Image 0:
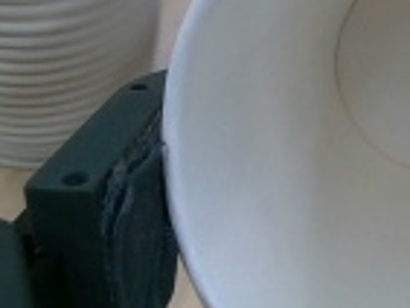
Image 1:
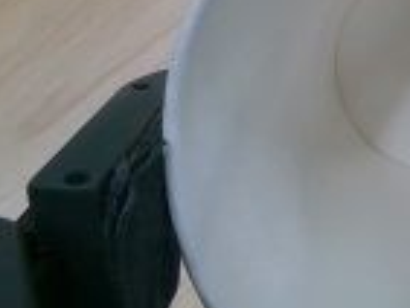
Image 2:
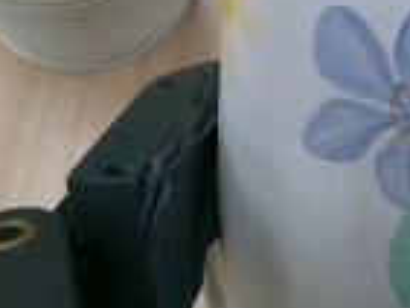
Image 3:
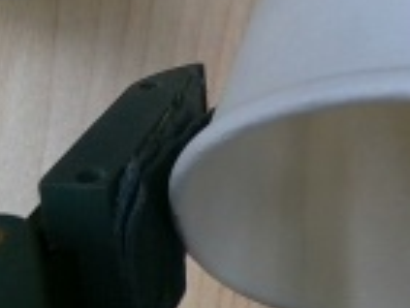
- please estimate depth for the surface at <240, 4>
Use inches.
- 7.4 inches
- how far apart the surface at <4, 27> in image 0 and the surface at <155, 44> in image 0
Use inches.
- 2.2 inches
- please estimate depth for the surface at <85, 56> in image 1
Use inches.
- 8.6 inches
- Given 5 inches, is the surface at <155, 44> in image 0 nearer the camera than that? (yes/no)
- no
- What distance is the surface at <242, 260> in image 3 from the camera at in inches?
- 3.5 inches
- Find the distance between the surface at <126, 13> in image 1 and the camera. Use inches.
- 8.7 inches
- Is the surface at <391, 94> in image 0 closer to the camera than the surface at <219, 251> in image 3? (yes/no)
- no
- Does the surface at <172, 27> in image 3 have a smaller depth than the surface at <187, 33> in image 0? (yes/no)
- no
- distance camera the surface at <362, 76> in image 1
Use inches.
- 5.0 inches
